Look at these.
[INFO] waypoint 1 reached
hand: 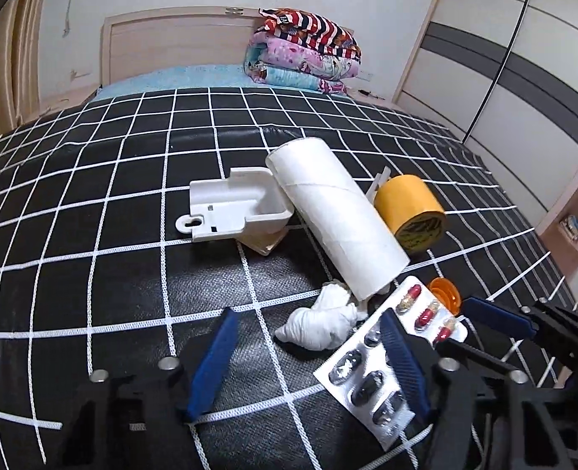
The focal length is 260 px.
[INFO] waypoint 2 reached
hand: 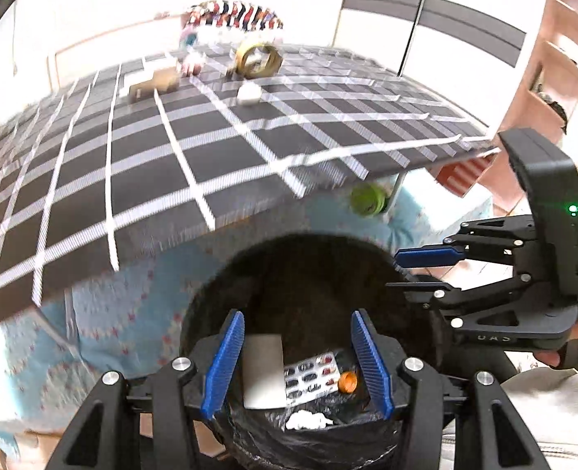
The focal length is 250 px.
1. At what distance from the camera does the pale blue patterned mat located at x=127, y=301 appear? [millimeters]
329
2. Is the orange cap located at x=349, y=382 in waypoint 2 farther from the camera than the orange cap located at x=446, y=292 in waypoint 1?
yes
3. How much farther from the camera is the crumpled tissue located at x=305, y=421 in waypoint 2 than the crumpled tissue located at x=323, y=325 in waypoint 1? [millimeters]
155
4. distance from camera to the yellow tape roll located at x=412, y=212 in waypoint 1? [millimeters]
154
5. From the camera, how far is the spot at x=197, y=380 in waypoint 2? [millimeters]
68
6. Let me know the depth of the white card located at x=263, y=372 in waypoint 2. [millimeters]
292
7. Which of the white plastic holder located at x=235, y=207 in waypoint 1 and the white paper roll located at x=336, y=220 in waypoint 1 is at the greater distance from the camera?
white plastic holder
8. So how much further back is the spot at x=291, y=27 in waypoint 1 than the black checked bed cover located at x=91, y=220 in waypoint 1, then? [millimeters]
939
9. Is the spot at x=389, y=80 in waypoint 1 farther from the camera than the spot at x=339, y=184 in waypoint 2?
yes
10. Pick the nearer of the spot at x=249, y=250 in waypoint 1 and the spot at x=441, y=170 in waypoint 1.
spot at x=249, y=250 in waypoint 1
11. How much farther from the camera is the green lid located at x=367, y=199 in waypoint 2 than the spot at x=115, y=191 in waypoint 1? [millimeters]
333
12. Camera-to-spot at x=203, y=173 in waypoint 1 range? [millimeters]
198
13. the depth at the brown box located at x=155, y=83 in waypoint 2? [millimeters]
210
